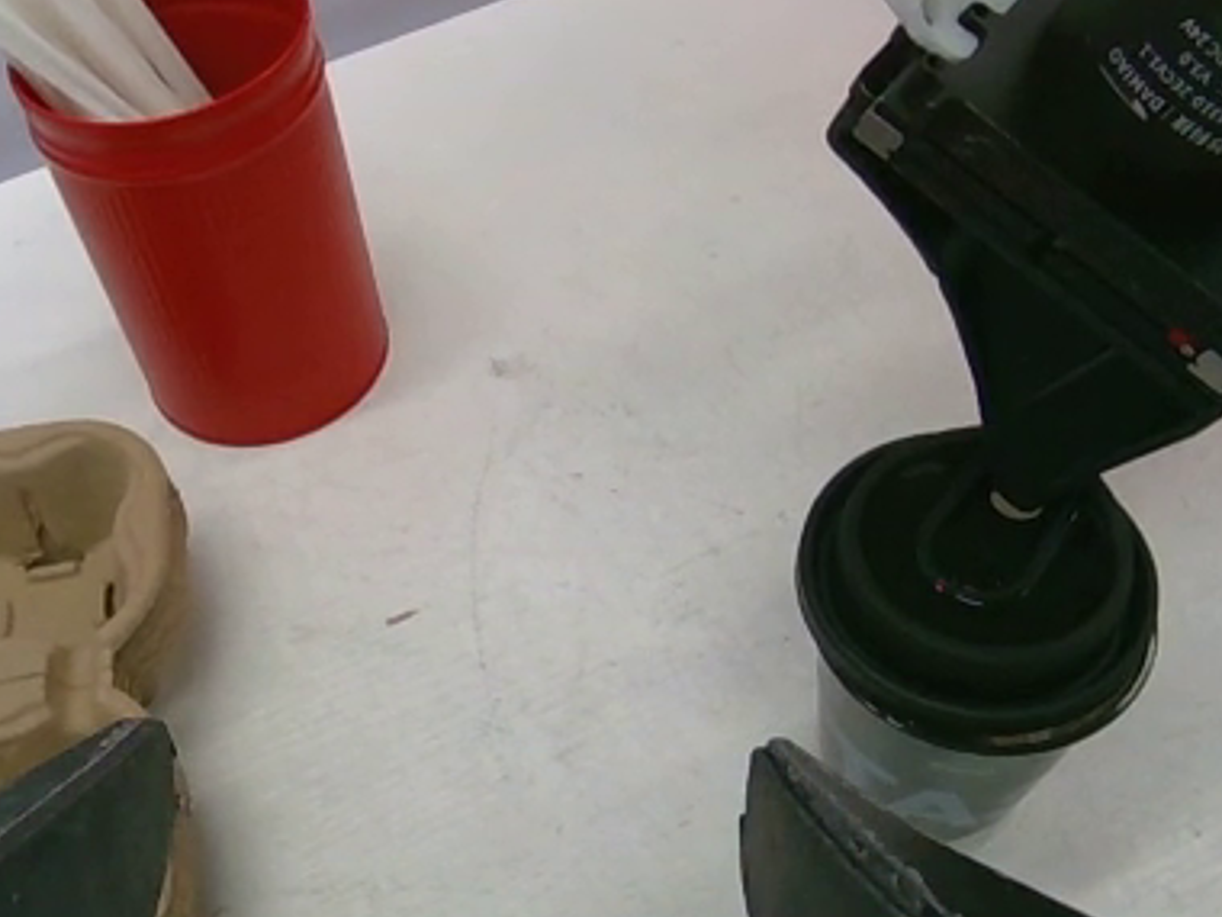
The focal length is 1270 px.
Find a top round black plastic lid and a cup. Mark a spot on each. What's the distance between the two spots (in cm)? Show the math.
Top round black plastic lid: at (992, 632), depth ≈ 31.0 cm
Cup: at (213, 210), depth ≈ 43.1 cm
Difference in the image plane ≈ 26.0 cm
Depth difference = 43.1 - 31.0 = 12.1 cm
Straight-line distance = √(difference in the image plane² + depth difference²) = √(26.0² + 12.1²) = 28.7 cm
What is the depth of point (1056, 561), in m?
0.313
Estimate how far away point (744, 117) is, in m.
0.606
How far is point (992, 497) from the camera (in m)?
0.313
